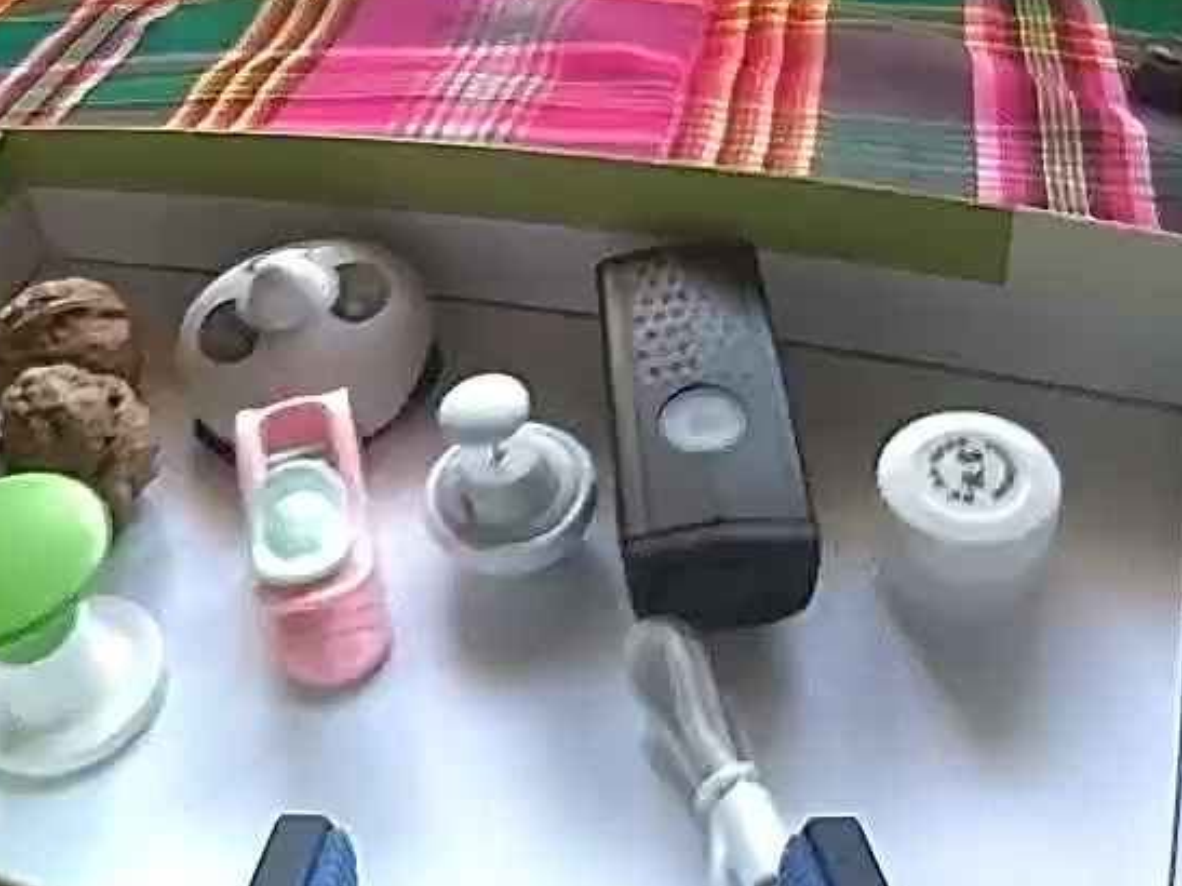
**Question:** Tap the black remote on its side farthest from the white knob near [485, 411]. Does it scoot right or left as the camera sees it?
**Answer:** Left

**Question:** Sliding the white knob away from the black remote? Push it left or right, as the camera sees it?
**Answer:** Left

